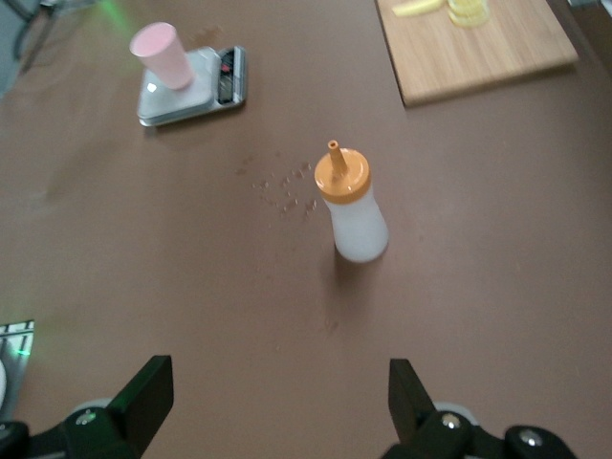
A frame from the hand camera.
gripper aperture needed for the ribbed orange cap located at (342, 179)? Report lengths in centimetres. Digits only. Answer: 5.5
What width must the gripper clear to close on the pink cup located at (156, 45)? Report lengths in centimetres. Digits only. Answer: 6.8
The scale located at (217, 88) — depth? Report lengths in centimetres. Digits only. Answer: 65.7
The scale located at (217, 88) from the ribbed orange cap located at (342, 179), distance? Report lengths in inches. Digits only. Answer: 16.5
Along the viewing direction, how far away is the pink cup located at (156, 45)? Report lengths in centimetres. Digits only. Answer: 59.2
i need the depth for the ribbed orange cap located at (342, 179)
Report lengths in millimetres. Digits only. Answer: 347
